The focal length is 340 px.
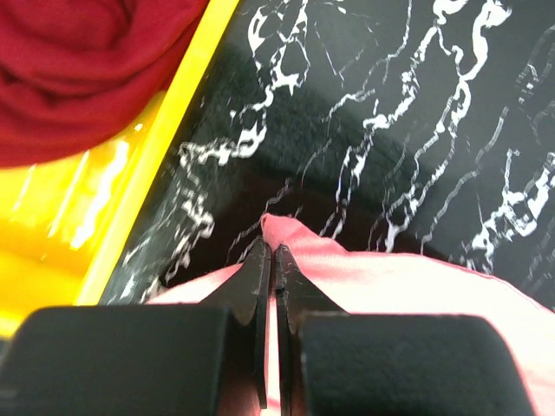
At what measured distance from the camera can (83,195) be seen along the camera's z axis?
232 millimetres

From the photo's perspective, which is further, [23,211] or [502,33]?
[502,33]

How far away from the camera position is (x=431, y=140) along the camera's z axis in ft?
0.938

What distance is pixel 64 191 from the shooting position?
0.751ft

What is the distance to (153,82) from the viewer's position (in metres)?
0.184

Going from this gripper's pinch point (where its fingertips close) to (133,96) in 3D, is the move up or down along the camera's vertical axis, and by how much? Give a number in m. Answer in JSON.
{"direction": "up", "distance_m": 0.082}

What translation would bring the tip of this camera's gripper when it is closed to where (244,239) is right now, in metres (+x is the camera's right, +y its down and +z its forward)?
(-0.026, 0.003, 0.120)

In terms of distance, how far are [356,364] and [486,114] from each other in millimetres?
330

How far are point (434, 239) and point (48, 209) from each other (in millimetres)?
314

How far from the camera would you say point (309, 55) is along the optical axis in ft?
0.807

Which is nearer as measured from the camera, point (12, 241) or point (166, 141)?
point (166, 141)

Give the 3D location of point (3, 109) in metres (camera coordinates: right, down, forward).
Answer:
(-0.140, -0.052, 0.171)

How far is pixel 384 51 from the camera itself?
10.15 inches

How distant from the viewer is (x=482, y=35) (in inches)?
10.76

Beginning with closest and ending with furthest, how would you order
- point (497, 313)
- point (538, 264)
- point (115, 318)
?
point (115, 318), point (497, 313), point (538, 264)

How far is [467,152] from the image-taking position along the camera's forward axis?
0.975 feet

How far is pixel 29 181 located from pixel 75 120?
0.075 meters

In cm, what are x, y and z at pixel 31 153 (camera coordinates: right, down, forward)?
(-13.9, -3.2, 18.8)

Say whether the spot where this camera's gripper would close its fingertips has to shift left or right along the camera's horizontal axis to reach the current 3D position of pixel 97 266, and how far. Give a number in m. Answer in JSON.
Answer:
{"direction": "left", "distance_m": 0.100}

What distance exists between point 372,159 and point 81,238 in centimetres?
22.9

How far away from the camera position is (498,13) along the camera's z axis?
27.2 centimetres

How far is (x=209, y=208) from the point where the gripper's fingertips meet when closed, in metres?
0.121

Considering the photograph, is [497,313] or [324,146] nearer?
[324,146]

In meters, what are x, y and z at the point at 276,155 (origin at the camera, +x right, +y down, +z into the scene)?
(-0.002, -0.042, 0.259)

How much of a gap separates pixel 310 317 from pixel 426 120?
28.7 centimetres

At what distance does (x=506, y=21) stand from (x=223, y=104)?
24.2cm

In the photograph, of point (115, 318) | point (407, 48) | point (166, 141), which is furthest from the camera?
point (407, 48)
